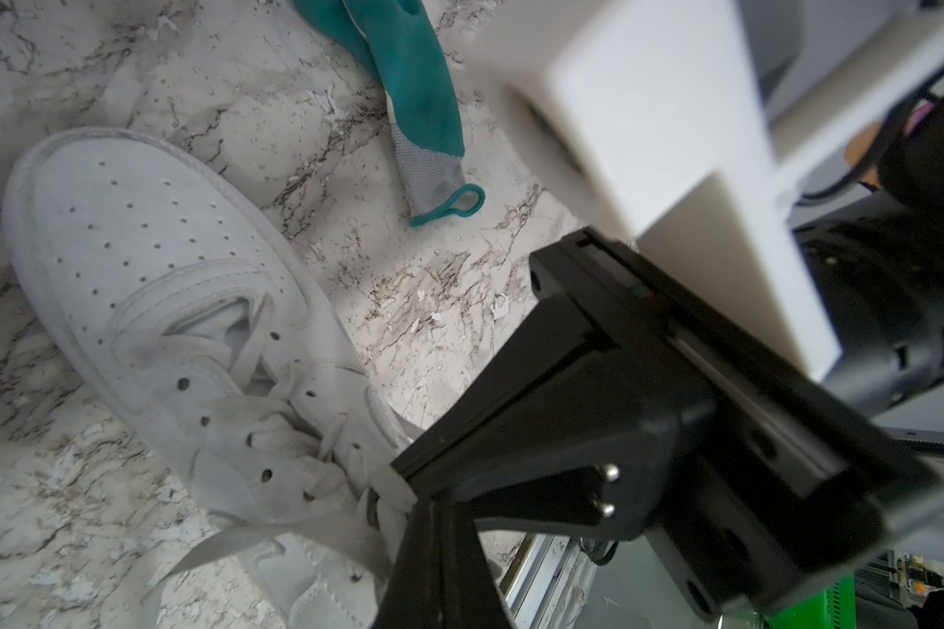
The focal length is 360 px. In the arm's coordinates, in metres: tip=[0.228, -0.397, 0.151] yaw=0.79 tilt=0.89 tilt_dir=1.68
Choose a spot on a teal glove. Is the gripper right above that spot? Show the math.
Teal glove: at (377, 20)
Spot straight below the gripper: (288, 450)
Offset right in the picture ≈ 0.022 m
Offset up in the picture ≈ 0.236 m
Picture right, in the arm's axes = (cos(yaw), sin(yaw)) = (cos(0.79), sin(0.79)) = (0.704, 0.710)
Picture up, in the arm's axes = (-sin(yaw), cos(yaw)) = (-0.710, 0.704)
Move = offset right × picture right + offset up × picture up = 0.022 × (0.704, 0.710) + 0.236 × (-0.710, 0.704) = (-0.152, 0.182) m
Target = tip + move = (0.228, -0.397) + (-0.152, 0.182) = (0.076, -0.215) m
Length of the move = √((-0.152)² + 0.182²) = 0.237 m
Lined up (within 0.02 m)? 0.237 ≥ 0.02, so no
